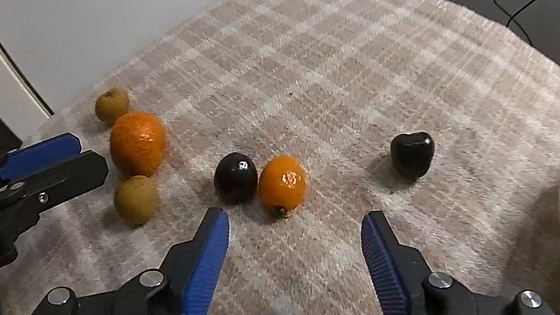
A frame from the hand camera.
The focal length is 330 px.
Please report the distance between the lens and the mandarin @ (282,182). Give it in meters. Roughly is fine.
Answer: 0.16 meters.
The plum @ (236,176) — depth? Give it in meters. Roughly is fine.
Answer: 0.17 meters.
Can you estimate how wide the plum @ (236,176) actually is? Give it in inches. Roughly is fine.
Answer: 1 inch.
